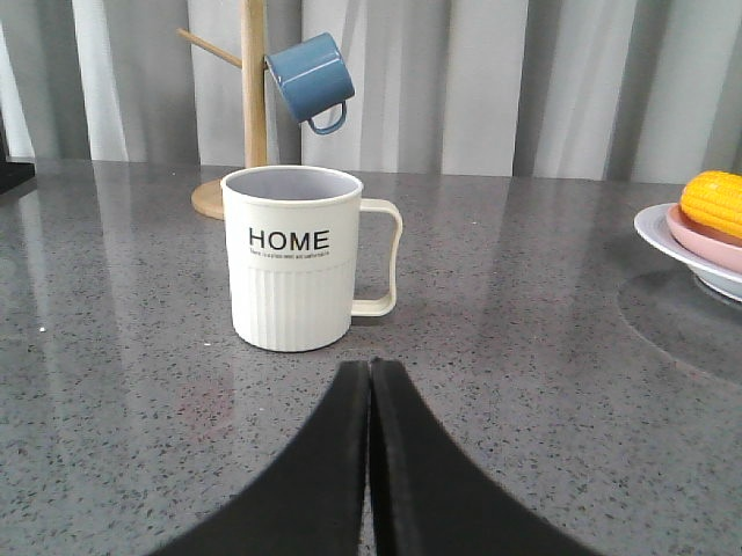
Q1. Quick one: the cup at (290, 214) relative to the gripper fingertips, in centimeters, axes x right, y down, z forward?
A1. (-4.6, -5.9, 18.5)

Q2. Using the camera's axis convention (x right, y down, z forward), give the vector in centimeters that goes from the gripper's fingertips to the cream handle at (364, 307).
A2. (-0.7, -0.5, 25.1)

